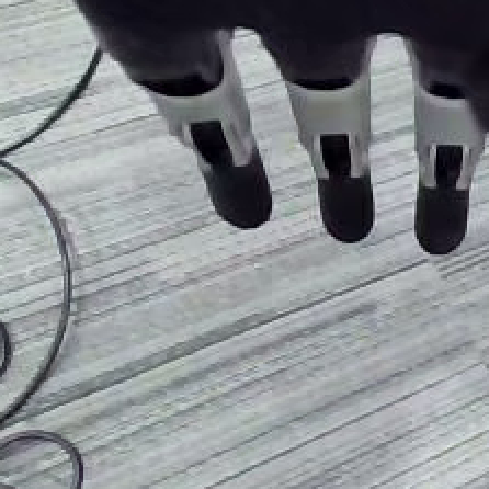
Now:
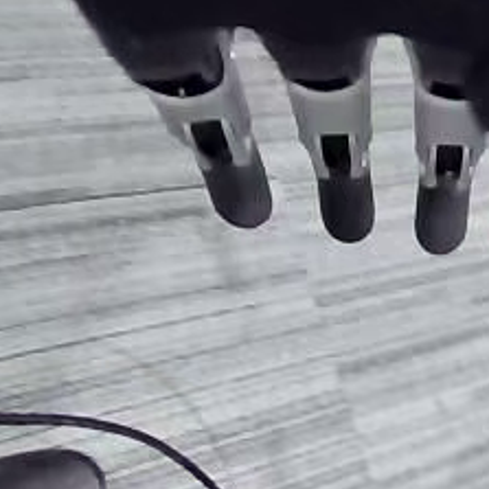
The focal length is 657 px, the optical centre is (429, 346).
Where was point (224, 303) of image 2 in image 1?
[407, 387]
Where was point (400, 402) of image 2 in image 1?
out of view
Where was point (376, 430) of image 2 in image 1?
out of view
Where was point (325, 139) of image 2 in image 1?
on the gripper
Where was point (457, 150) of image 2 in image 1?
on the gripper
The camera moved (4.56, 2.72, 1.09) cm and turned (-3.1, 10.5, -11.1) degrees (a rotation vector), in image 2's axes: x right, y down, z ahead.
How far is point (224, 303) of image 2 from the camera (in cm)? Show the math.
Same point in image 1: (407, 387)
Lens distortion: small
With the camera's turn undone = (407, 387) rotated by (3.1, -10.5, 11.1) degrees = (281, 335)
Parallax in x = 281 - 224 = 57 px
Pixels from centre = 281 - 429 = -148 px
Depth = (focal length * move right - pixels from centre * move ahead) / parallax = (657 * 4.56 - (-148) * 1.09) / 57 = (2995.92 - (-161.32)) / 57 = 3157.24 / 57 = 55.4 cm
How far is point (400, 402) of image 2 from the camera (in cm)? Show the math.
Same point in image 1: out of view, so can't triangulate
Depth by eye: about 60.9 cm
